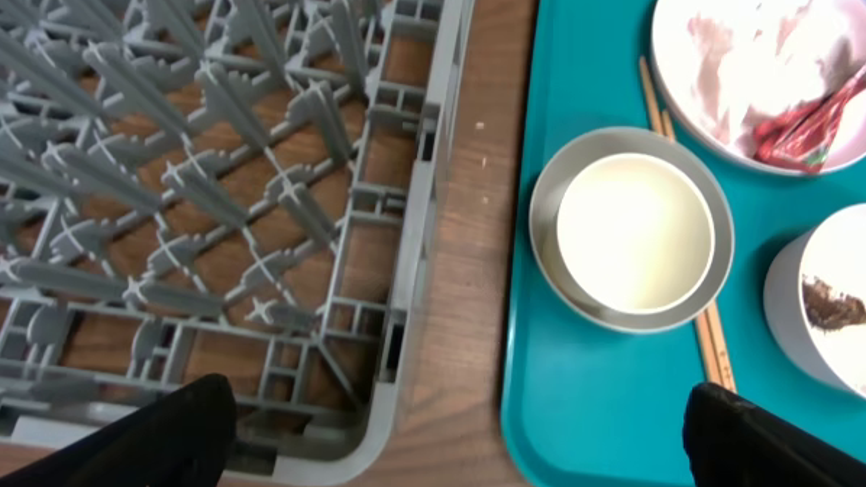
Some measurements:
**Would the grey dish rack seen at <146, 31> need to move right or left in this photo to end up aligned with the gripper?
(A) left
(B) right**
B

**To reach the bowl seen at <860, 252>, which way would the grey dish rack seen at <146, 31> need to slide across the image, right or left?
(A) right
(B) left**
A

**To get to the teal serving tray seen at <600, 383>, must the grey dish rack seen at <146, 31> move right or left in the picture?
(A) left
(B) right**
B

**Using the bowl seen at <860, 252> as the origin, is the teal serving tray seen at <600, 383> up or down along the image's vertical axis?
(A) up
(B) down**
B

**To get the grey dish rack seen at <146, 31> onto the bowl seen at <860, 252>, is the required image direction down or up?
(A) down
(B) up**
A

